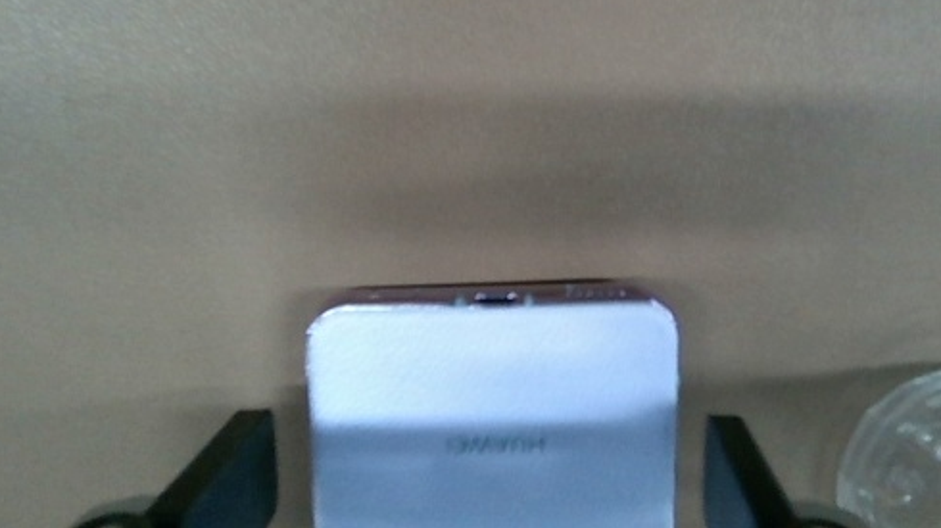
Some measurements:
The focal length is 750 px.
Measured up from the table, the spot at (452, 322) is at 17 mm.
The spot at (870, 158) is 0 mm above the table.
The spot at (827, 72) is 0 mm above the table.
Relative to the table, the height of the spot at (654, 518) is 19 mm.
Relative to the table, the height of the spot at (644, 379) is 19 mm.
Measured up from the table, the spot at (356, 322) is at 17 mm.
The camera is 163 mm above the table.
